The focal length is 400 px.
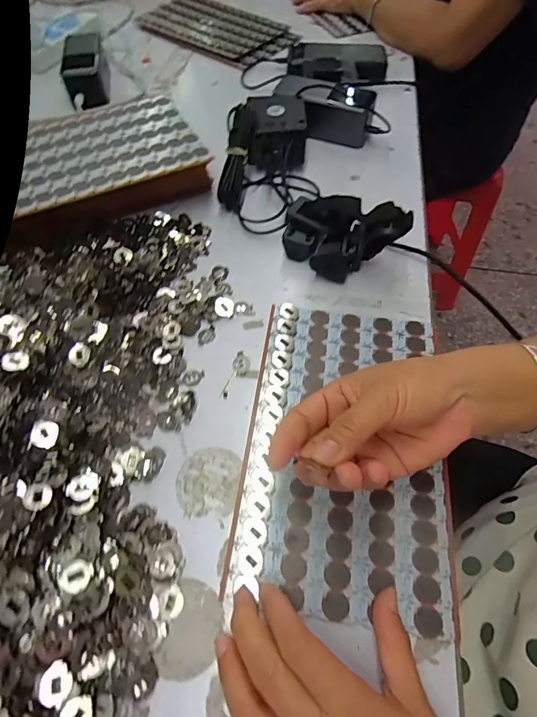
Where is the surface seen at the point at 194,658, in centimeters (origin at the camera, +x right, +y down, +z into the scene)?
(-4.7, 19.1, 25.4)

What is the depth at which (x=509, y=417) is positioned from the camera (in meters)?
0.267

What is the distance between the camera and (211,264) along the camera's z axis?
0.427 metres

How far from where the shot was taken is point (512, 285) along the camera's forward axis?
137.0 centimetres

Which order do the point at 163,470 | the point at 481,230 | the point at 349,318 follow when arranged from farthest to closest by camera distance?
the point at 481,230, the point at 349,318, the point at 163,470

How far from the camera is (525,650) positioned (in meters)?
0.246

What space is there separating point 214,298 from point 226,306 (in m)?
0.017

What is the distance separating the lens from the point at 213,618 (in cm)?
26.5

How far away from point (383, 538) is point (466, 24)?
804mm

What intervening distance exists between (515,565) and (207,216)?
17.25 inches

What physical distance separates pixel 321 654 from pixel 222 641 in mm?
69

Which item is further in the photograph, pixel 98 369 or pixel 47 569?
pixel 98 369

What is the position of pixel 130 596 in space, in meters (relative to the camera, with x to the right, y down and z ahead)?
(-0.089, 0.154, 0.260)

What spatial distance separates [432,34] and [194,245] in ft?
2.062

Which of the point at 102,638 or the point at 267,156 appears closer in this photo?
the point at 102,638

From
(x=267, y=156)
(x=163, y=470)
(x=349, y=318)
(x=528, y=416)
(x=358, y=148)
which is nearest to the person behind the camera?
(x=528, y=416)

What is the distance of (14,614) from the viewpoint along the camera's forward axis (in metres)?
0.237

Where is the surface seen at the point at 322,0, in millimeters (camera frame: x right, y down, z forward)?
(101, -673, 753)

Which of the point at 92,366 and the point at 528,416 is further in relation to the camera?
the point at 92,366

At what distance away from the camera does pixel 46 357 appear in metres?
0.340

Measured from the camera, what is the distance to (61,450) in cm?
28.9

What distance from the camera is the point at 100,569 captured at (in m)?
0.265

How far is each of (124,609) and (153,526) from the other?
5.2 cm
